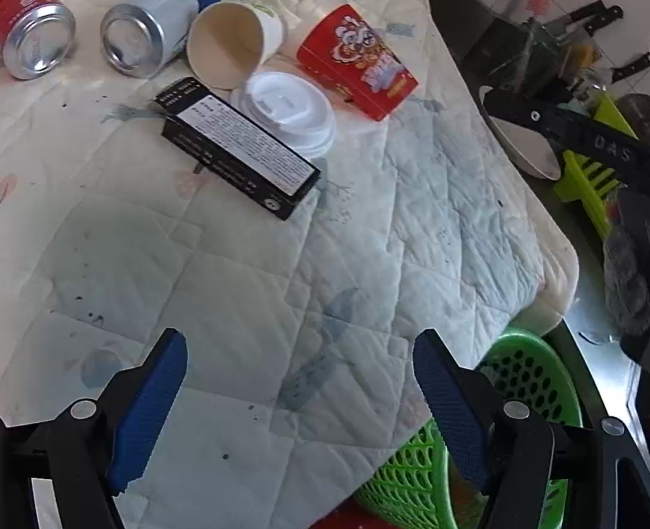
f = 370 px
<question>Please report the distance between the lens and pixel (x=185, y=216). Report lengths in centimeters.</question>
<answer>approximately 21.3 centimeters</answer>
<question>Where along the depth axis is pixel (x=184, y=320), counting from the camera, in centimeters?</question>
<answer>approximately 18.7 centimeters</answer>
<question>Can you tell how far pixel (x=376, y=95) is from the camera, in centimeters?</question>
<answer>approximately 30.8 centimeters</answer>
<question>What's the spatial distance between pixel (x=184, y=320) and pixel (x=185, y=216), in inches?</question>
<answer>approximately 2.6 inches</answer>
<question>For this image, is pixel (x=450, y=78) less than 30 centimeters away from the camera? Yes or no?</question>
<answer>no</answer>
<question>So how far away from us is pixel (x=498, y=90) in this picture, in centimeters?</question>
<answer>approximately 19.2 centimeters</answer>
